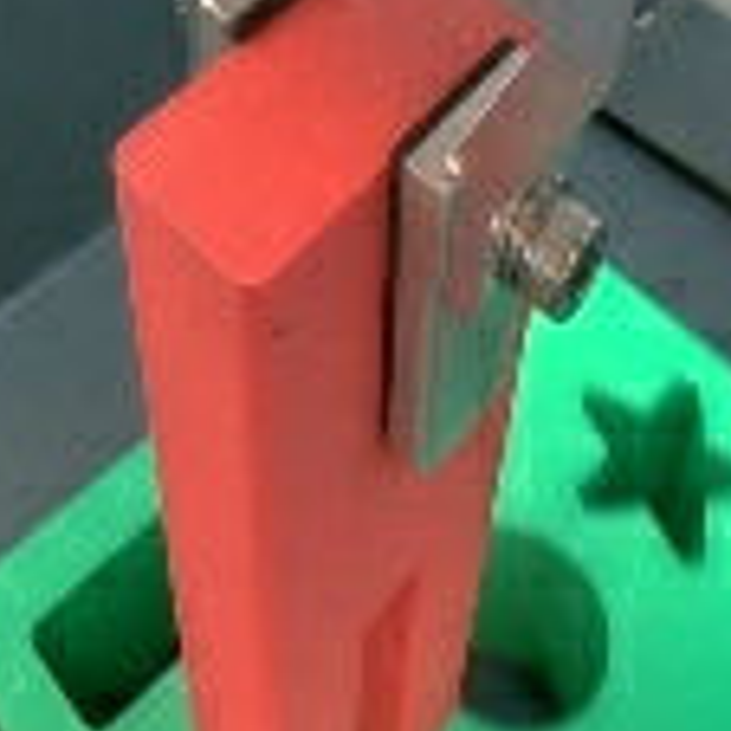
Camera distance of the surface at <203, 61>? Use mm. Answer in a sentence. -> In camera coordinates, the surface at <203, 61> has a depth of 127 millimeters.
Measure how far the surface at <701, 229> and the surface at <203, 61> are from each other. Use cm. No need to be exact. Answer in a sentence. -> The estimated distance from the surface at <203, 61> to the surface at <701, 229> is 37 centimeters.
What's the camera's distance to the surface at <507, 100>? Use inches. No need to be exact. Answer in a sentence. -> Looking through the camera, the surface at <507, 100> is about 4 inches away.
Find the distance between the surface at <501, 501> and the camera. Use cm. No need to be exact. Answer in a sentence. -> The surface at <501, 501> has a depth from the camera of 30 centimeters.
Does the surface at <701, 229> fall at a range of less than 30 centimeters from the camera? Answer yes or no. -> No.
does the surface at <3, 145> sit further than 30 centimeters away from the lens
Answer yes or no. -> Yes.
